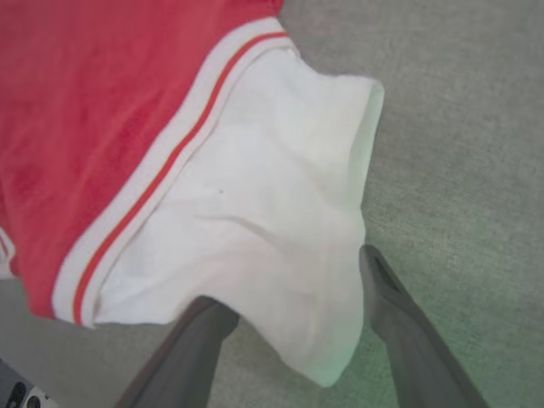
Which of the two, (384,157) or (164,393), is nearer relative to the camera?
(164,393)

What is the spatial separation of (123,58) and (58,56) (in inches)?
1.67

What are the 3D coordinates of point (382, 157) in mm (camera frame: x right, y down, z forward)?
(47, -20, 115)

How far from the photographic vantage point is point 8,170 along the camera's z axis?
147 mm

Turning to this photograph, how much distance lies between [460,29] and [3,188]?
22.8 cm

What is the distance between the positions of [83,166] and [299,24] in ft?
0.392

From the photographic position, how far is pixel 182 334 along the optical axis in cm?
7.2

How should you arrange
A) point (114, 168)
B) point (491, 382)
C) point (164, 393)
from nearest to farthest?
point (164, 393) → point (491, 382) → point (114, 168)

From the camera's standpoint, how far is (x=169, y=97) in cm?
12.9

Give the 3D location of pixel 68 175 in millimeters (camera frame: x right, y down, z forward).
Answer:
(-92, -13, 136)

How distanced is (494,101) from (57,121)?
20.2 cm

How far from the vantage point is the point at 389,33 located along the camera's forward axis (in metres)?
0.122

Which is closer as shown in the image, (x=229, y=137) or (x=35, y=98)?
(x=229, y=137)

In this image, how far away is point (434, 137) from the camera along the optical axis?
0.111m

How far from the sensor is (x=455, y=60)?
0.114 metres

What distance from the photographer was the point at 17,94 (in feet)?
0.515

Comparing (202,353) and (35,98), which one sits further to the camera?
(35,98)

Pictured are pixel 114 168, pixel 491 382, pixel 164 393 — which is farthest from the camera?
pixel 114 168

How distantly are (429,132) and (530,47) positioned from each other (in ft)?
0.201

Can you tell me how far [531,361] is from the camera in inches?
3.61

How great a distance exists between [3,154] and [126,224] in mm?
86

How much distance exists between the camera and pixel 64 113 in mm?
146

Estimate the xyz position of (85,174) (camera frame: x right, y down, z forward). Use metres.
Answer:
(-0.082, -0.013, 0.133)
